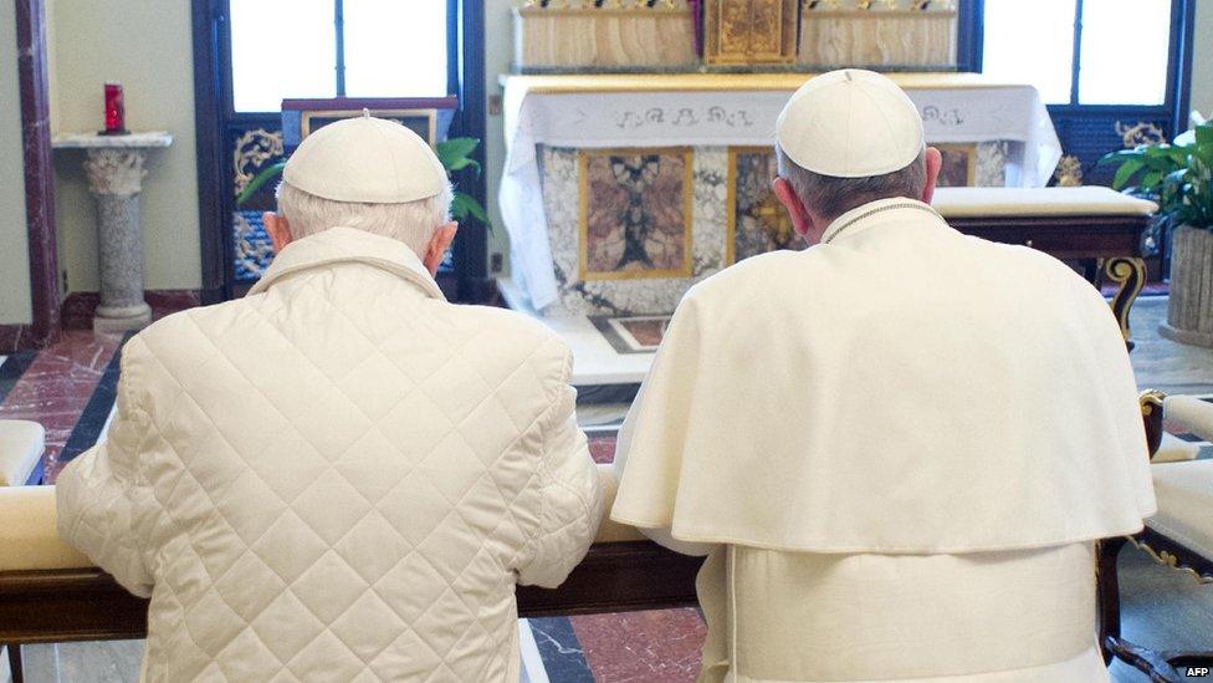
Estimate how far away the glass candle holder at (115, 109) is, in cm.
807.0
